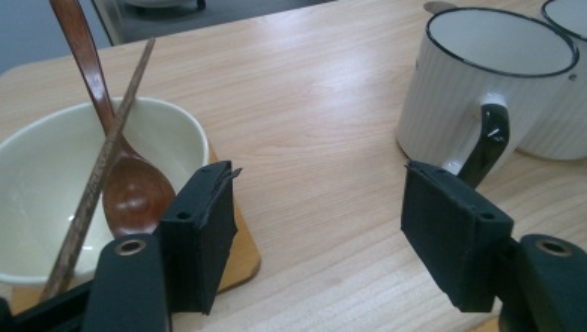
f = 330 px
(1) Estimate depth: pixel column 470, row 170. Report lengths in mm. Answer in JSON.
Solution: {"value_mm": 183}
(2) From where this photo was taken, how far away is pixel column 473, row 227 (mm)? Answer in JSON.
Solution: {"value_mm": 72}
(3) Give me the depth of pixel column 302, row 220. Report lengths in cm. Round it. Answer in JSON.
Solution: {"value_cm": 23}
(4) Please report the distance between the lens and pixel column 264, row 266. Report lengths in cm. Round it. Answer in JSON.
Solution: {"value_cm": 20}
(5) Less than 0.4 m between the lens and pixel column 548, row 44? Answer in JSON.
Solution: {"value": true}
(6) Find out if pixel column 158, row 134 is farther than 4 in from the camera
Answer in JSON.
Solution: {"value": true}
